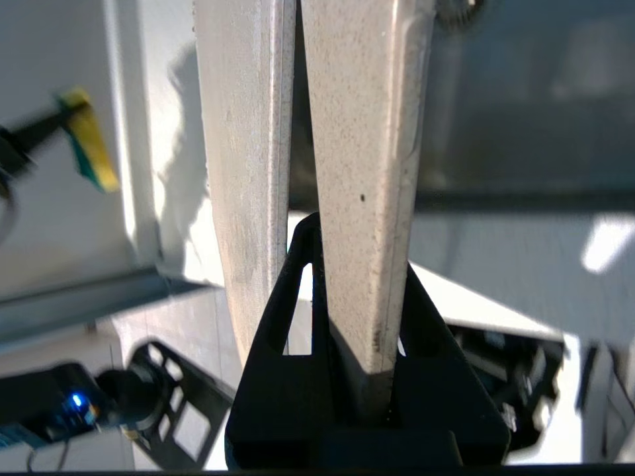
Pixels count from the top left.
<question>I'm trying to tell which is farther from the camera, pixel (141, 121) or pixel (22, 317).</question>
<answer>pixel (141, 121)</answer>
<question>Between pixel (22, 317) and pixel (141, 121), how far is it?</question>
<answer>about 35.8 centimeters</answer>
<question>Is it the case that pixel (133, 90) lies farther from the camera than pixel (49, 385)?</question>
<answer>yes</answer>
